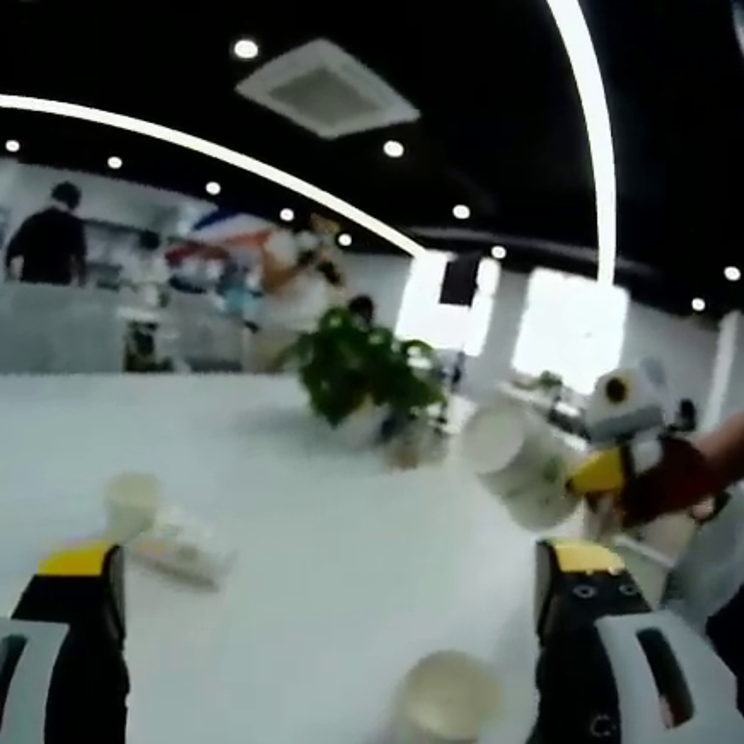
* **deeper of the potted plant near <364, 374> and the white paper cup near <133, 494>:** The potted plant
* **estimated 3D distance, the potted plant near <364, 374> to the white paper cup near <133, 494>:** 52 cm
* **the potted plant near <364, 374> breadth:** 23 cm
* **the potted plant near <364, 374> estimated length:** 34 cm
